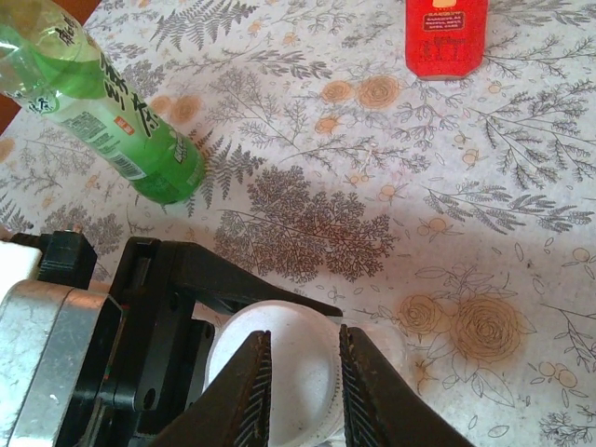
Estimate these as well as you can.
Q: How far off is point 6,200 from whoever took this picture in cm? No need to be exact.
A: 44
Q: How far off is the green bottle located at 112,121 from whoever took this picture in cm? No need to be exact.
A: 26
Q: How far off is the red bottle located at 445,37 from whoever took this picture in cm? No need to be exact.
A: 28
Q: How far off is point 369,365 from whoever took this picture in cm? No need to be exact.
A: 7
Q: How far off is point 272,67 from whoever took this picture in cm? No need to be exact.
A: 39
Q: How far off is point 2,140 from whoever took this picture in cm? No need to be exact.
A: 50
